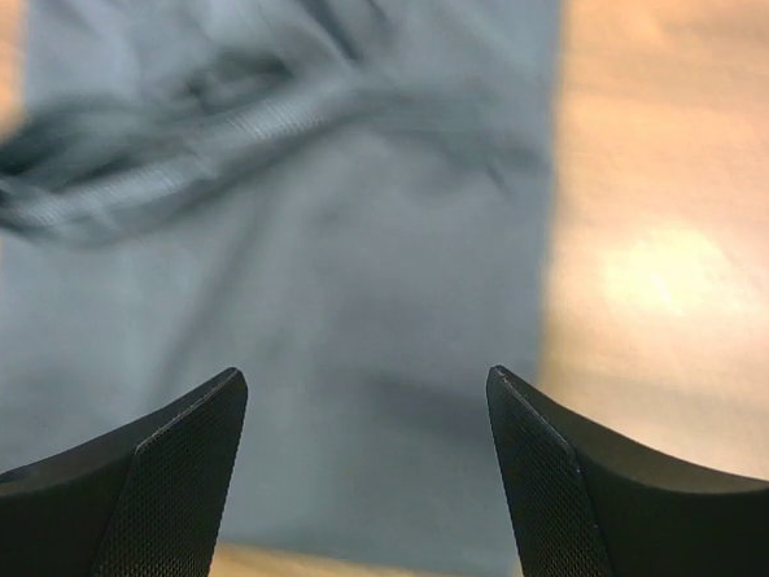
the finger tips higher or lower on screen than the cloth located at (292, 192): lower
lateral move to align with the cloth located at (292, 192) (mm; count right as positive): -31
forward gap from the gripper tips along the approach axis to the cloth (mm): 94
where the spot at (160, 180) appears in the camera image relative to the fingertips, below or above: above
